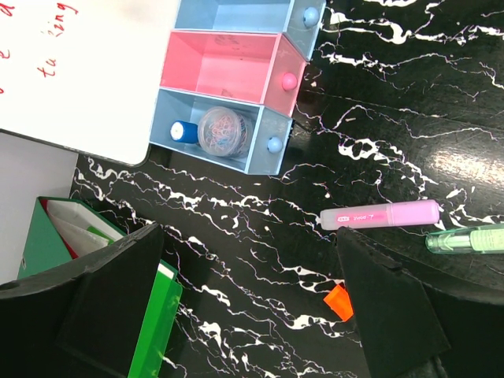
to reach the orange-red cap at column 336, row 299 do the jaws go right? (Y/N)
Y
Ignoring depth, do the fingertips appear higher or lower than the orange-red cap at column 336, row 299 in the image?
higher
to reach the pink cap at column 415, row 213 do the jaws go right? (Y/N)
Y
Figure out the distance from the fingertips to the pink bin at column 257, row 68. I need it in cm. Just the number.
31.7
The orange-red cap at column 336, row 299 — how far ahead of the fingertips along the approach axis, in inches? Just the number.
1.9
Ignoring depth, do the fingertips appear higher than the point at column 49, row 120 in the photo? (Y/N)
N
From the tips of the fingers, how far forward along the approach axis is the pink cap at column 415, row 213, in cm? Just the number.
9.8
